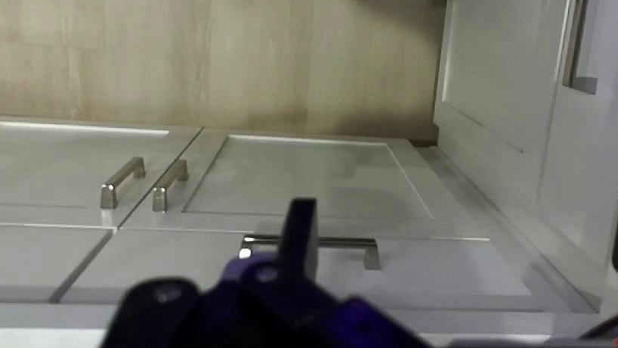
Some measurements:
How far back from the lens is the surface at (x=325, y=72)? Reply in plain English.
Depth: 48.4 in.

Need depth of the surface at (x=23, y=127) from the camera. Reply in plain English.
43.6 in from the camera.

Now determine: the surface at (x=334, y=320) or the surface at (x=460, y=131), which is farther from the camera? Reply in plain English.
The surface at (x=460, y=131) is farther.

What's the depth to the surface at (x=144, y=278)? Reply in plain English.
About 21.0 in.

